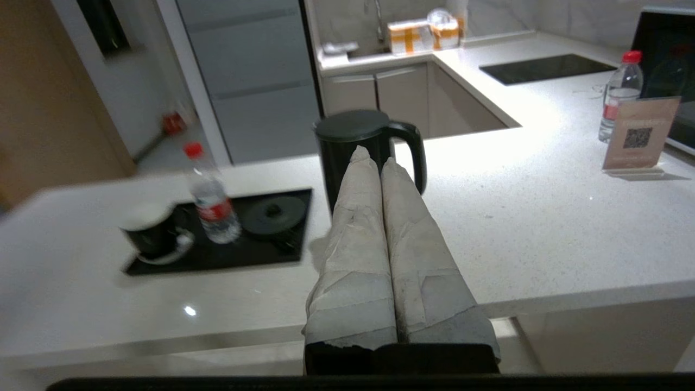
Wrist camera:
<question>If I put my fingers on the left side of the bottle near (215, 213), from the camera's view, are they between the bottle near (215, 213) and the kettle?
A. no
B. yes</question>
<answer>A</answer>
<question>Does the brown card sign appear somewhere other than left of the photo's centre?
A. no
B. yes</question>
<answer>B</answer>
<question>In which direction, left or right, would the brown card sign travel across the frame if it were taken away from the middle?
A. left
B. right</question>
<answer>B</answer>
<question>Reading the photo as a north-up map, which of the bottle near (215, 213) or the brown card sign would you reach first when walking in from its southern edge?
A. the bottle
B. the brown card sign</question>
<answer>A</answer>
<question>Which side of the bottle near (215, 213), right or left, should a spoon go if it must sit between the bottle near (215, 213) and the kettle in the picture?
A. right
B. left</question>
<answer>A</answer>
<question>Left or right: which direction should I push the small white saucer near (187, 238) to widen its gap from the photo's centre line?
A. right
B. left</question>
<answer>B</answer>
